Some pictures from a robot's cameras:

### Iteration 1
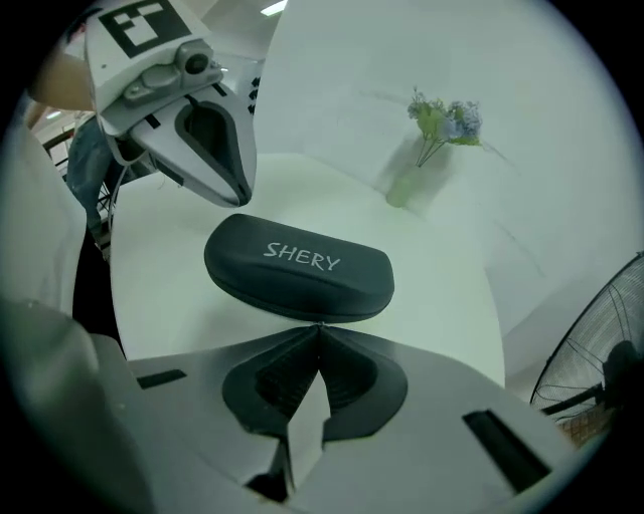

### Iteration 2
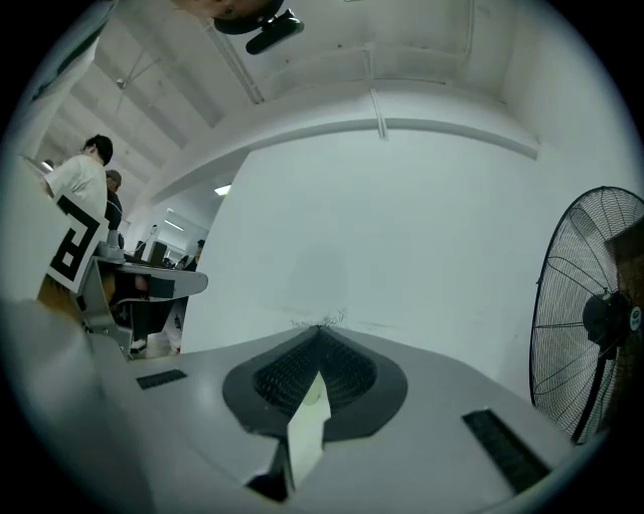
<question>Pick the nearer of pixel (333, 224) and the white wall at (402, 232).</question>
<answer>the white wall at (402, 232)</answer>
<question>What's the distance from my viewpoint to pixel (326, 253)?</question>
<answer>58.6 centimeters</answer>
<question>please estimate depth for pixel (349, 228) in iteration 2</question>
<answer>59.9 centimeters</answer>
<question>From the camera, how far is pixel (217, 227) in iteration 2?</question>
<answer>85.7 centimeters</answer>
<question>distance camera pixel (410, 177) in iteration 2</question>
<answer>60.8 centimeters</answer>
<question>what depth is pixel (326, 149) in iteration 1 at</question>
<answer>51.1 centimeters</answer>
